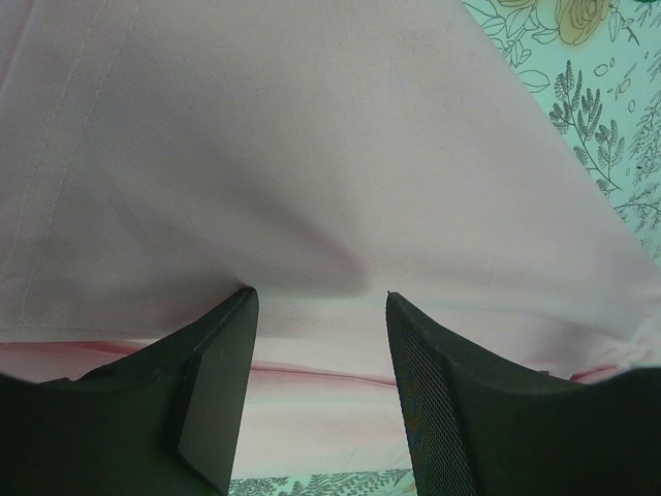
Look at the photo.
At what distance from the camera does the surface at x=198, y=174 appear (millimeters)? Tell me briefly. 122 mm.
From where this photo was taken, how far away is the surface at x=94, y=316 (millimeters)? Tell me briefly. Close to 131 mm.
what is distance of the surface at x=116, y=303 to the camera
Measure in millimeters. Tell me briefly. I'd say 133 mm.
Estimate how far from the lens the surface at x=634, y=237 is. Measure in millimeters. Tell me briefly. I'd estimate 279 mm.
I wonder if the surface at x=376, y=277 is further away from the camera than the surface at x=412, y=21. yes
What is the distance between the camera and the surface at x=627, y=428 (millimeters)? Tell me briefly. 35 mm, roughly.
